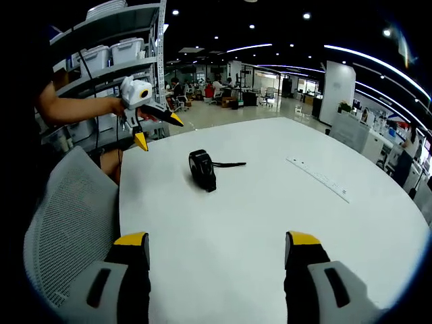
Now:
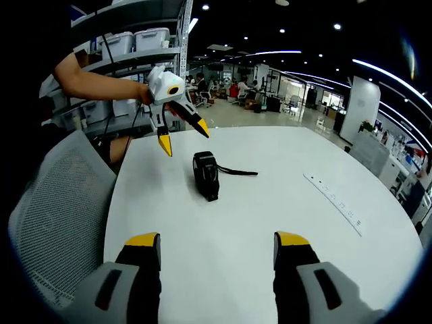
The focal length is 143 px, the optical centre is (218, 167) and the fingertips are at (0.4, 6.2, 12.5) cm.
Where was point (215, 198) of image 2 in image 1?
[214, 188]
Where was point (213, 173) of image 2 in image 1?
[210, 167]
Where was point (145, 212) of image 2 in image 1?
[151, 212]
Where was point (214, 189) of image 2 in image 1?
[212, 181]
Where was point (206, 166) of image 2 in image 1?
[203, 161]
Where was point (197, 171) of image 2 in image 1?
[194, 167]
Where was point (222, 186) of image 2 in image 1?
[217, 178]
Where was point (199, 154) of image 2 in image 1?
[194, 153]
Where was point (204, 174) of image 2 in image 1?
[202, 169]
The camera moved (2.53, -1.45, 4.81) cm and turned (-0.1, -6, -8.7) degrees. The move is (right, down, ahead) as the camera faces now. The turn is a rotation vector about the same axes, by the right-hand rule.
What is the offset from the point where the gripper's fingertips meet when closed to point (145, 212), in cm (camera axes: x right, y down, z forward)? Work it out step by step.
Match in image 1: (151, 212)
Lens distortion: too large to triangulate
Depth by eye: about 26.8 cm
Right of the camera: about -15.7 cm
Down from the camera: about 9.8 cm
From the fingertips = (right, down, depth) - fingertips = (-15.7, 9.8, 26.8) - (0.4, 6.2, 12.5) = (-16.1, 3.6, 14.3) cm
If I closed now, would that point be between the fingertips? no
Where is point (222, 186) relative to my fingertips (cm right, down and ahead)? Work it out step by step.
Match in image 1: (217, 178)
Lens distortion: small
With the camera's turn undone = (217, 178) rotated by (0.1, 6, 8.7) degrees = (230, 179)
Parallax in x = 230 - 222 = 8 px, too small to triangulate
Depth by eye: about 35.5 cm
Right of the camera: about 1.0 cm
Down from the camera: about 4.9 cm
From the fingertips = (right, down, depth) - fingertips = (1.0, 4.9, 35.5) - (0.4, 6.2, 12.5) = (0.6, -1.3, 23.0) cm
If I closed now, would that point be between the fingertips? no
